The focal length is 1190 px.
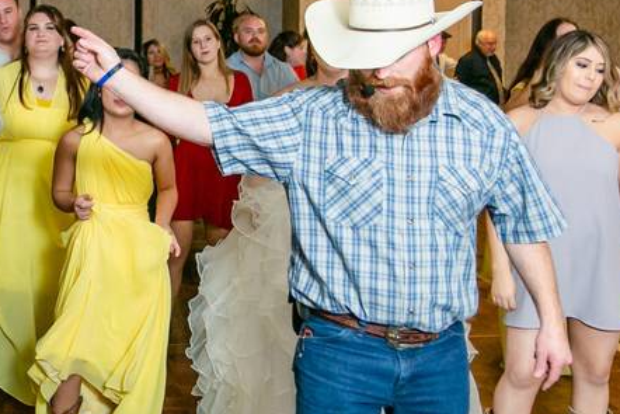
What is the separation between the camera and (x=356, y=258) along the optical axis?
2357mm

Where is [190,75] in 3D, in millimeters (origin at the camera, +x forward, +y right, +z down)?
(6495, -656, -722)

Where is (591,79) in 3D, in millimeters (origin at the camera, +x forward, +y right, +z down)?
(3630, 836, -382)

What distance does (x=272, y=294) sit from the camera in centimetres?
388

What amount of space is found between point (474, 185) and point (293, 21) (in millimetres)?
11551

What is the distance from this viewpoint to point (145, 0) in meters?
12.5

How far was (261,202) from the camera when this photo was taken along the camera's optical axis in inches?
158

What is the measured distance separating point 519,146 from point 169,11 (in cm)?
1203

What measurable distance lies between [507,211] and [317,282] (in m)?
0.43

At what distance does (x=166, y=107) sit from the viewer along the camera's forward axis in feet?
7.56

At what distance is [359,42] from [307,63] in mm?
5626

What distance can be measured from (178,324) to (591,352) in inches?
129

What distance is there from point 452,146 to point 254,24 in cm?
505

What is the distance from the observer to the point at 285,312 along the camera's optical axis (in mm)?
3865

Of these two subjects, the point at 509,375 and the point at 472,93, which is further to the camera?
the point at 509,375

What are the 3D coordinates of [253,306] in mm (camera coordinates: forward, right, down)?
(3877, -185, 322)

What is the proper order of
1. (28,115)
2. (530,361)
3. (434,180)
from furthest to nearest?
(28,115), (530,361), (434,180)

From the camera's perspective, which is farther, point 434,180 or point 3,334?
point 3,334

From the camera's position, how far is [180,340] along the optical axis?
6.23 metres

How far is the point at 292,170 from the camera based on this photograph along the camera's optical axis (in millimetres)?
2396

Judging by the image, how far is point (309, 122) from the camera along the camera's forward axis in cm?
239

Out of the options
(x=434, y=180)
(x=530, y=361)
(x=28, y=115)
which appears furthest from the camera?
(x=28, y=115)

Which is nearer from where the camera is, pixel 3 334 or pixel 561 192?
pixel 561 192
